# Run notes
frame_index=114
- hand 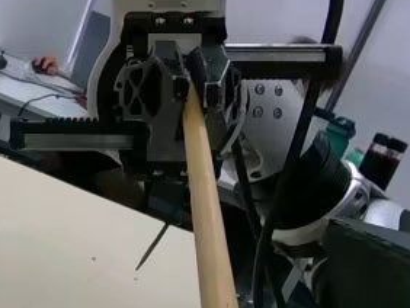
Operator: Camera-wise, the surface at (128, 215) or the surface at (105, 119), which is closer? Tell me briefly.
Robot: The surface at (105, 119) sits closer.
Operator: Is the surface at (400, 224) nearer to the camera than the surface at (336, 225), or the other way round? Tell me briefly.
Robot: The surface at (336, 225) is closer to the camera.
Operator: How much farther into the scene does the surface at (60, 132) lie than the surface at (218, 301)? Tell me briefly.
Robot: About 11.5 centimeters further away.
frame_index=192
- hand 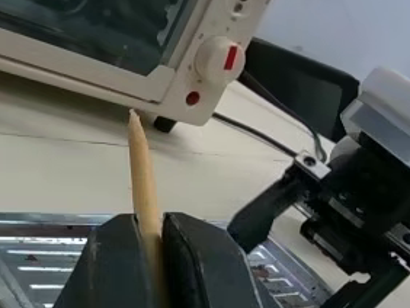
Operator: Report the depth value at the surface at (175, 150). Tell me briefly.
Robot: The depth is 48.7 centimeters.
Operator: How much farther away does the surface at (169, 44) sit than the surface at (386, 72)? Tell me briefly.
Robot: Around 17.5 centimeters, I think.
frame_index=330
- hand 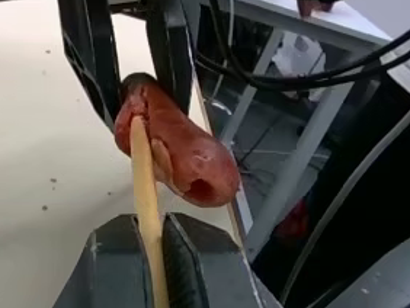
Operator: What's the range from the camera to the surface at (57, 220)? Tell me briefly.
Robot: Looks like 28.4 centimeters.
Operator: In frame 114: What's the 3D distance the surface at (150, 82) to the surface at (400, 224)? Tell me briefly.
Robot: That's roughly 22.0 centimeters.
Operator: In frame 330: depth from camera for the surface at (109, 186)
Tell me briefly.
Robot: Estimated at 33.1 centimeters.
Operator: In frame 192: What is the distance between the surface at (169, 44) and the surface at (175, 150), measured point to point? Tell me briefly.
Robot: Straight line: 9.0 centimeters.
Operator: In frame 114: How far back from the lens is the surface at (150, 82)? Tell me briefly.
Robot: Roughly 20.0 centimeters from the viewpoint.
